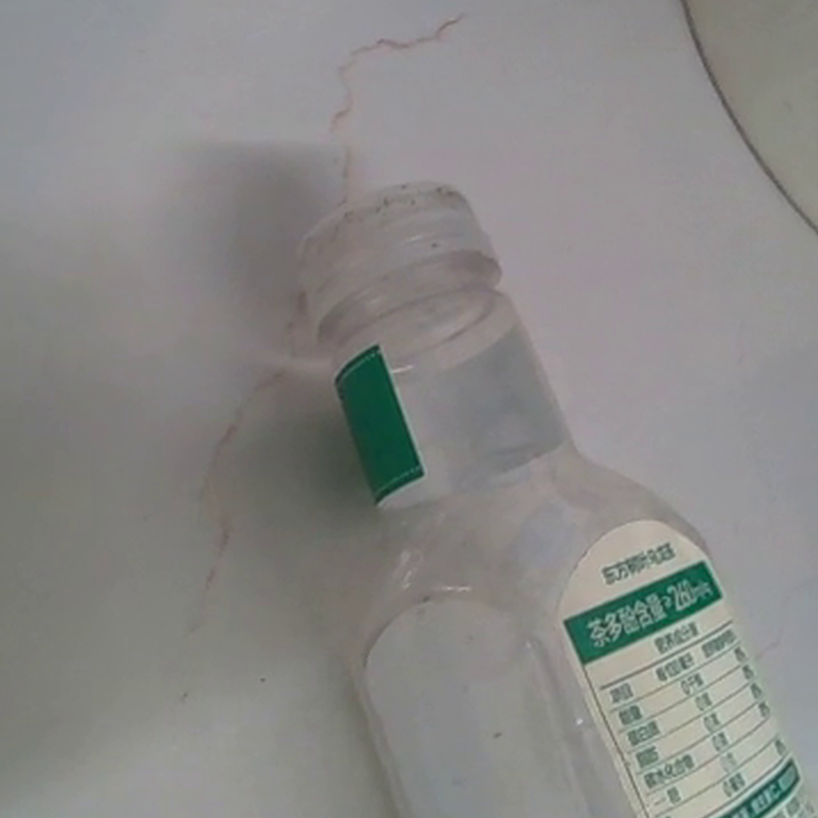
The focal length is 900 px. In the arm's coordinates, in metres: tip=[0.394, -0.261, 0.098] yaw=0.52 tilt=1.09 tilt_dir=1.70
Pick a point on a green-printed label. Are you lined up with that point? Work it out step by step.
Green-printed label: at (615, 624)
Spot straight below the gripper: (128, 767)
Gap right in the picture ~ 0.054 m
Gap up in the picture ~ 0.018 m
Picture right, in the arm's axes = (cos(yaw), sin(yaw)) = (cos(0.52), sin(0.52)) = (0.868, 0.497)
Picture up, in the arm's axes = (-sin(yaw), cos(yaw)) = (-0.497, 0.868)
Move = gap right * picture right + gap up * picture up = 0.054 * (0.868, 0.497) + 0.018 * (-0.497, 0.868) = (0.038, 0.042) m
Goal = tip + move = (0.394, -0.261) + (0.038, 0.042) = (0.432, -0.219) m
Length of the move = sqrt(0.038**2 + 0.042**2) = 0.057 m
Lined up (within 0.02 m)? 0.057 >= 0.02, so no
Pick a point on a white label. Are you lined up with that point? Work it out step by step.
White label: at (711, 778)
Spot straight below the gripper: (128, 767)
Gap right in the picture ~ 0.069 m
Gap up in the picture ~ -0.004 m
Picture right, in the arm's axes = (cos(yaw), sin(yaw)) = (cos(0.52), sin(0.52)) = (0.868, 0.497)
Picture up, in the arm's axes = (-sin(yaw), cos(yaw)) = (-0.497, 0.868)
Move = gap right * picture right + gap up * picture up = 0.069 * (0.868, 0.497) + (-0.004) * (-0.497, 0.868) = (0.062, 0.031) m
Goal = tip + move = (0.394, -0.261) + (0.062, 0.031) = (0.456, -0.230) m
Length of the move = sqrt(0.062**2 + 0.031**2) = 0.069 m
Lined up (within 0.02 m)? 0.069 >= 0.02, so no
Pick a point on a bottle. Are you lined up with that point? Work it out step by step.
Bottle: at (579, 739)
Spot straight below the gripper: (128, 767)
Gap right in the picture ~ 0.050 m
Gap up in the picture ~ 0.001 m
Picture right, in the arm's axes = (cos(yaw), sin(yaw)) = (cos(0.52), sin(0.52)) = (0.868, 0.497)
Picture up, in the arm's axes = (-sin(yaw), cos(yaw)) = (-0.497, 0.868)
Move = gap right * picture right + gap up * picture up = 0.050 * (0.868, 0.497) + 0.001 * (-0.497, 0.868) = (0.043, 0.026) m
Goal = tip + move = (0.394, -0.261) + (0.043, 0.026) = (0.437, -0.235) m
Length of the move = sqrt(0.043**2 + 0.026**2) = 0.050 m
Lined up (within 0.02 m)? 0.050 >= 0.02, so no
